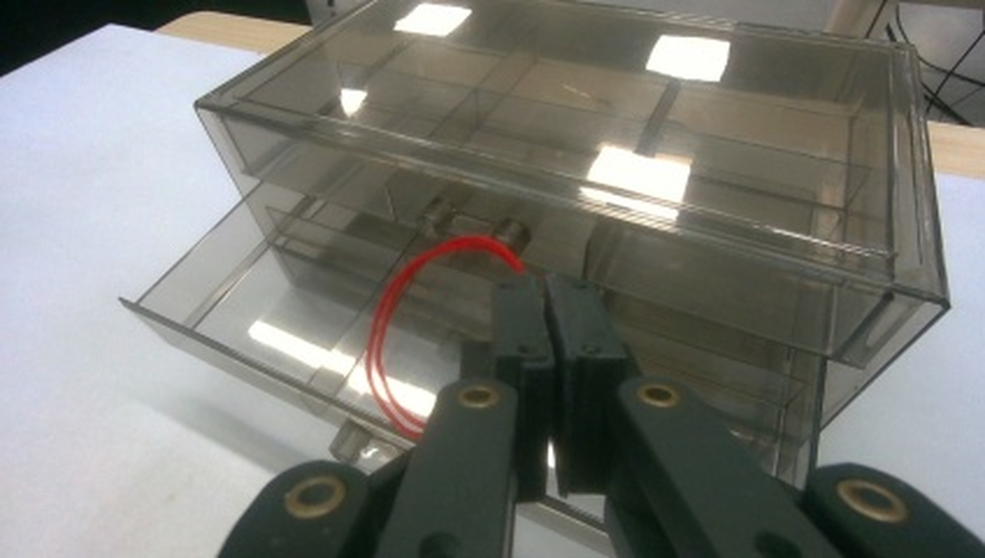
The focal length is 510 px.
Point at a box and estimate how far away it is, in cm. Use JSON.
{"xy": [744, 238], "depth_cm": 12.4}
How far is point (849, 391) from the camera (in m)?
0.139
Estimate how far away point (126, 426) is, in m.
0.218
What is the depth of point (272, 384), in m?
0.165
